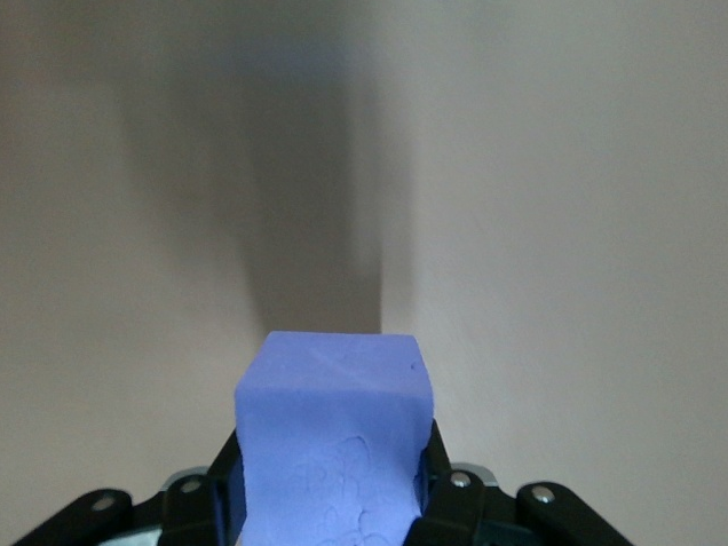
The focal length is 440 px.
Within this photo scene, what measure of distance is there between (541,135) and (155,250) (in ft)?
0.701

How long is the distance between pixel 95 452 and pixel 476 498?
236 millimetres

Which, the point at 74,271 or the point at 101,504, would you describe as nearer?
the point at 101,504

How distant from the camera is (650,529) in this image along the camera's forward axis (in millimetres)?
260

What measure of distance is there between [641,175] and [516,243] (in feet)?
0.247

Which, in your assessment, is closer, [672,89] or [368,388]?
[368,388]

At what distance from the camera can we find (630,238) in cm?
23.8

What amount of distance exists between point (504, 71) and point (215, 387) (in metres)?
0.229

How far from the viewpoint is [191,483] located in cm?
11.3

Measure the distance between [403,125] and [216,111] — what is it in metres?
0.096

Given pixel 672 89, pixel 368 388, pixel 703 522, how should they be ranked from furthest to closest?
pixel 703 522
pixel 672 89
pixel 368 388

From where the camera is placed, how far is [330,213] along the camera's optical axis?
235 mm

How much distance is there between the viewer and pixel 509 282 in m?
0.241

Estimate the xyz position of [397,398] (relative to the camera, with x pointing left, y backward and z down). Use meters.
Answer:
(-0.010, -0.126, 0.036)

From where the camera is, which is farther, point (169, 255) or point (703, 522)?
point (703, 522)

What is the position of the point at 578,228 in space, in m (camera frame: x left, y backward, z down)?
(-0.116, -0.237, -0.024)

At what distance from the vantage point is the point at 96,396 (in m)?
0.246

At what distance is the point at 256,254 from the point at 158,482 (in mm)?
145

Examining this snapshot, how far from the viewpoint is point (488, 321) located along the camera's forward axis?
24.3 cm

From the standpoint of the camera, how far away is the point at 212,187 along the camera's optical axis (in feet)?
0.763

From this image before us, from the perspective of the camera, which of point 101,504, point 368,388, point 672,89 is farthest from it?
point 672,89

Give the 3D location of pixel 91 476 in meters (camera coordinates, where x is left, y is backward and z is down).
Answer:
(0.157, -0.252, 0.117)

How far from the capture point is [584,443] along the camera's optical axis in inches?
9.95
